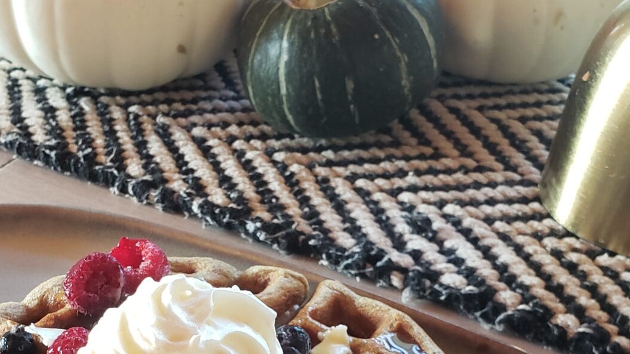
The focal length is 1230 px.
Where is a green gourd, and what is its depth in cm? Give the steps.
Pixel: (339, 45)
Edges: (243, 81), (440, 11)
Span in the image = sqrt((440 - 243)^2 + (81 - 11)^2) = 209 px
Actual span: about 8.8 cm
Depth = focal length * actual span / span in the image = 1230 * 8.8 / 209 = 51.8 cm
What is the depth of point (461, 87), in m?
0.59
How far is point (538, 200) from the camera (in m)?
0.51
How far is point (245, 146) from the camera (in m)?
0.55
